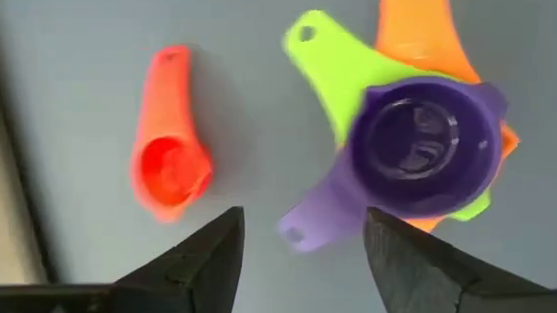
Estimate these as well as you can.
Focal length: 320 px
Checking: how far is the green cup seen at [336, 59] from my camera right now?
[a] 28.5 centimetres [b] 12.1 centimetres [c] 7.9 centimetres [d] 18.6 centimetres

d

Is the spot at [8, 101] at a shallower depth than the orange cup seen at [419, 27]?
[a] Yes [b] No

b

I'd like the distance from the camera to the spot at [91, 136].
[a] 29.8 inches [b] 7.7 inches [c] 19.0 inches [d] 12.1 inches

d

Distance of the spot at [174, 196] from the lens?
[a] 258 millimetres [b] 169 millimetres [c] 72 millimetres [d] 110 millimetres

a

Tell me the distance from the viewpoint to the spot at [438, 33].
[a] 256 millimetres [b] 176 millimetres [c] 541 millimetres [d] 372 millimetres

b

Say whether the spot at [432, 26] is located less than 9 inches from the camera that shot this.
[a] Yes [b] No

a

